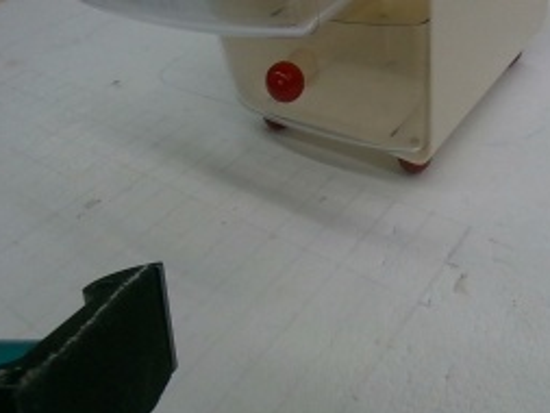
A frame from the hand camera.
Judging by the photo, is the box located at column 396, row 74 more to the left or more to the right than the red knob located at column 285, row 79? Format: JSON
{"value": "right"}

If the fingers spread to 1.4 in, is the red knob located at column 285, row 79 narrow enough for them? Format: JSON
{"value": true}

